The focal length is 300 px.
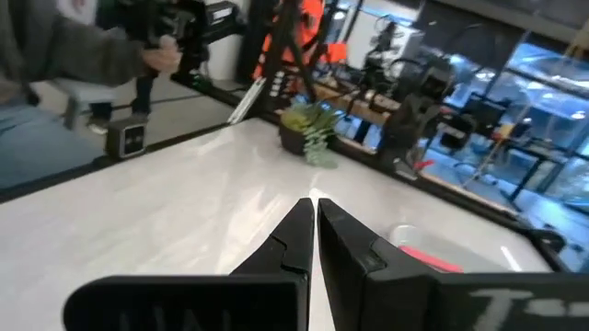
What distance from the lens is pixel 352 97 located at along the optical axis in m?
1.752

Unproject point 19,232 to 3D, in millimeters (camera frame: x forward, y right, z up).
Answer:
(261, -241, -62)

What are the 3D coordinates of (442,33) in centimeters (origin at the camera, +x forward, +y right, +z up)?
(407.8, 206.6, 178.5)

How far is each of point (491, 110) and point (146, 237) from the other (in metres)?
4.347

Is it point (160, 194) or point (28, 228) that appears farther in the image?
point (160, 194)

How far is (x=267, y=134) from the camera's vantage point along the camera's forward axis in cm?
72.0

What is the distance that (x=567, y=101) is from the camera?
3855mm

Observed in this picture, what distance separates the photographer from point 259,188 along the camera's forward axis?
0.472m

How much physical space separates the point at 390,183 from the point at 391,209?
5.50 inches

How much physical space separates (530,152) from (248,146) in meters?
4.661

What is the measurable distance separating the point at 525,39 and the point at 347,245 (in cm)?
507.9

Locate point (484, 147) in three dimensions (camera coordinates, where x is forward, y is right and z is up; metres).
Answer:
(4.073, 2.646, 0.211)

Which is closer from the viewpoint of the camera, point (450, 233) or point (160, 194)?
point (160, 194)

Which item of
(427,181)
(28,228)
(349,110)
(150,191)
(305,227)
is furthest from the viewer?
(349,110)

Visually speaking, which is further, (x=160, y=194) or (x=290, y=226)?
(x=160, y=194)

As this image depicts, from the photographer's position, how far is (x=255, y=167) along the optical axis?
53.3 cm

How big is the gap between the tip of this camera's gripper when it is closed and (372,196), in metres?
0.506

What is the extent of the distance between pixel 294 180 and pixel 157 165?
22.9 cm

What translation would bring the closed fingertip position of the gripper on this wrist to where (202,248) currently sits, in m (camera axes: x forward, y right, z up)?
(0.205, -0.106, -0.072)

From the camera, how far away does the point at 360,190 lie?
23.38 inches

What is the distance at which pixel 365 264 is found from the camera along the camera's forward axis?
61 millimetres

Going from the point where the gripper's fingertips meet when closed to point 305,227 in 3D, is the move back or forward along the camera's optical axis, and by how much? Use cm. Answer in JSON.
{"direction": "back", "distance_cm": 2.9}

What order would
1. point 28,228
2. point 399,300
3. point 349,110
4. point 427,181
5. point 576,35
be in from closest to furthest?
point 399,300 < point 28,228 < point 427,181 < point 349,110 < point 576,35

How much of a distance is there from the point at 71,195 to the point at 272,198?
0.250m

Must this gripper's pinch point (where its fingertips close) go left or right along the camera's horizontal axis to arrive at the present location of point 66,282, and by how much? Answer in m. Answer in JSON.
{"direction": "left", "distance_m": 0.190}

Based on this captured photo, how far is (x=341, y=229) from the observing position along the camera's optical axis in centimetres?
7.8

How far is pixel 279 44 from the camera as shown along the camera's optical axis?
0.728m
